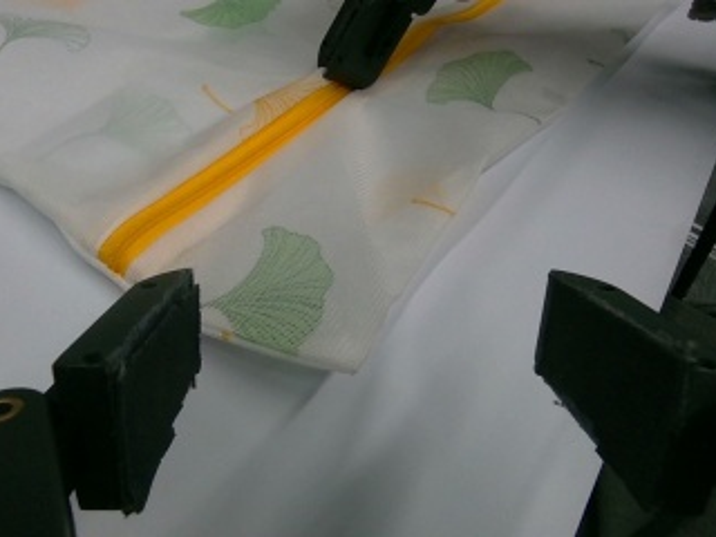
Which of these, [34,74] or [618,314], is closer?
[618,314]

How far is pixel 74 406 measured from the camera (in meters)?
0.063

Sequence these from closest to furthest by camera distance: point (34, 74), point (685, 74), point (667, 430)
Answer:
point (667, 430)
point (34, 74)
point (685, 74)

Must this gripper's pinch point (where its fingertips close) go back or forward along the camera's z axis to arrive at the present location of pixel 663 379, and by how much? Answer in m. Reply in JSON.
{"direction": "back", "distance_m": 0.042}

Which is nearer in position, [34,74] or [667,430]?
[667,430]

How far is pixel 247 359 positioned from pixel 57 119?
0.141 meters

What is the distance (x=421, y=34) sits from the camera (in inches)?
11.01

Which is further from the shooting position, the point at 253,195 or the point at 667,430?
the point at 253,195

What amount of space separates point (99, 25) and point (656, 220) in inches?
11.19

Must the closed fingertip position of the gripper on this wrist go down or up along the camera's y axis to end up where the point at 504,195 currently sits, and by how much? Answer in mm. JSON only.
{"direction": "up", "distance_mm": 38}

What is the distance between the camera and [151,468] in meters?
0.074

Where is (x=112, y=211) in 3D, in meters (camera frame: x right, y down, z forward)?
(-0.090, -0.021, 0.172)

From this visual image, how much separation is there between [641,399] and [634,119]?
0.748 feet

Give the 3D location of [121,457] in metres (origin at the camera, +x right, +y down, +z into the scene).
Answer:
(-0.033, 0.026, 0.065)

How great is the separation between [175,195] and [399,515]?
13.4cm

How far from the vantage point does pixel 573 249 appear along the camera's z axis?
0.196 m

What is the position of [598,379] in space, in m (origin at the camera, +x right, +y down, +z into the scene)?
(0.041, 0.019, 0.085)

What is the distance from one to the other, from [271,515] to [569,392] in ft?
0.260

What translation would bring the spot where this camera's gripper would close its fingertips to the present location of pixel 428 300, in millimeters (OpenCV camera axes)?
(22, 4, 56)

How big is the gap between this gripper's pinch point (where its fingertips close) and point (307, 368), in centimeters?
4.3

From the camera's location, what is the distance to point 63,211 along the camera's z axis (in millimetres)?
170

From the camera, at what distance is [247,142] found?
205 mm

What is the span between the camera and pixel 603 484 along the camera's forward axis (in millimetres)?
144

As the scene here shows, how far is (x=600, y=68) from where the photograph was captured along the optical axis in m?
0.284

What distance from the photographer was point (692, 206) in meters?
0.223

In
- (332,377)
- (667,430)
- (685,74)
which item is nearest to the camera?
(667,430)

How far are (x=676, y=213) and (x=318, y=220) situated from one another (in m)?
0.157
